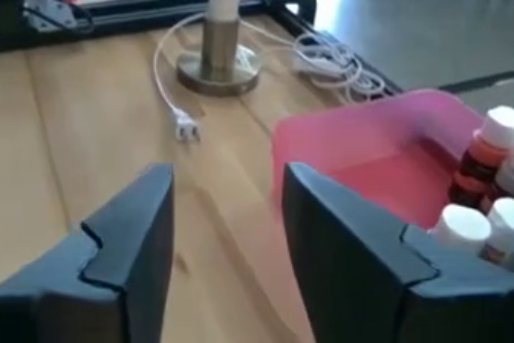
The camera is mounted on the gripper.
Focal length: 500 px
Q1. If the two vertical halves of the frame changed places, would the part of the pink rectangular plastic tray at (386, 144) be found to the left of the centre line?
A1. Yes

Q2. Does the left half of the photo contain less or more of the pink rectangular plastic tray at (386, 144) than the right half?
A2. Less

